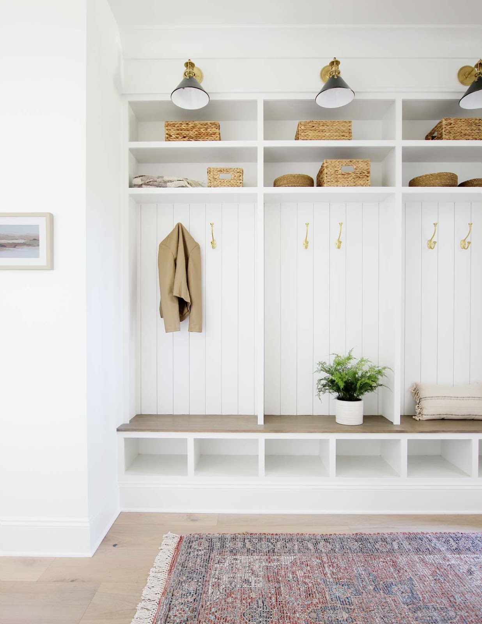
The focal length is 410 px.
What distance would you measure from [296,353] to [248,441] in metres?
0.71

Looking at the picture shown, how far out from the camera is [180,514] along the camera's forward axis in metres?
2.49

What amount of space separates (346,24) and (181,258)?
1756mm

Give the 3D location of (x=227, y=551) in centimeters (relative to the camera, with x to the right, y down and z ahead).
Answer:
(-7, 120, 208)

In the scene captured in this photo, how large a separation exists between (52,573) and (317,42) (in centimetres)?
327

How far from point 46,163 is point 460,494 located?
2.99 meters

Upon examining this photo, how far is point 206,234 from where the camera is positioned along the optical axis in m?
2.92

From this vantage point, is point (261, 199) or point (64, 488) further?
point (261, 199)

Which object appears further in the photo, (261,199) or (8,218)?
(261,199)

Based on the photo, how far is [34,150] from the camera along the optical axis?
2076 mm

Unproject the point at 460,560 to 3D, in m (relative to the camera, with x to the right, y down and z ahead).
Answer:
(1.07, 1.20, 2.01)

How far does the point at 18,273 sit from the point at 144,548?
154 cm

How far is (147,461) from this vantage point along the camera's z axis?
2.80 meters

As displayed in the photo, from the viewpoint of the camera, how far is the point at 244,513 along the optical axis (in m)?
2.51

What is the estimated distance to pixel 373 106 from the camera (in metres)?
2.71

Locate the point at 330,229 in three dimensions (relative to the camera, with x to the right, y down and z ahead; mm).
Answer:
(630, -578, 2920)

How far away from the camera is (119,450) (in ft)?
8.32

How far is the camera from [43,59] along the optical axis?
2.07 metres

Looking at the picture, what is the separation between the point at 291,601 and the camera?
5.65 feet

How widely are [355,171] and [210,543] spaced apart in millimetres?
2331

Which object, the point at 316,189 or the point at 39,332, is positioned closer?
the point at 39,332
